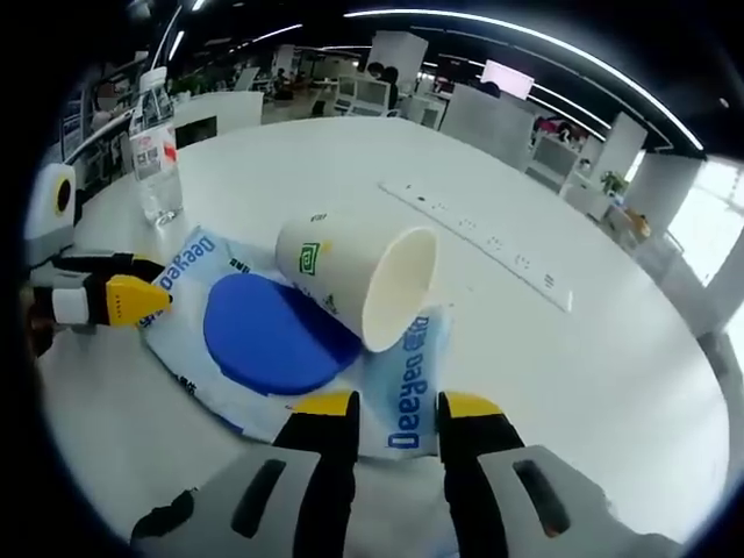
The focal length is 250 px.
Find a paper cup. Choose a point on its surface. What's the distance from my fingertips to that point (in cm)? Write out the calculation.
Where the fingertips would meet: at (414, 384), depth ≈ 12.8 cm
Paper cup: at (367, 270), depth ≈ 10.4 cm
Ahead = object depth - fingertip depth = 10.4 - 12.8 = -2.4 cm
Right of the fingertips ≈ -2.2 cm
Down from the fingertips ≈ -6.1 cm
Straight-line distance = sqrt(ahead^2 + right^2 + down^2) = sqrt((-2.4)^2 + (-2.2)^2 + (-6.1)^2) = 6.9 cm
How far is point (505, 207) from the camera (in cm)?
39.6
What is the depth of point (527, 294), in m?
0.241
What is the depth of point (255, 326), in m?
0.129
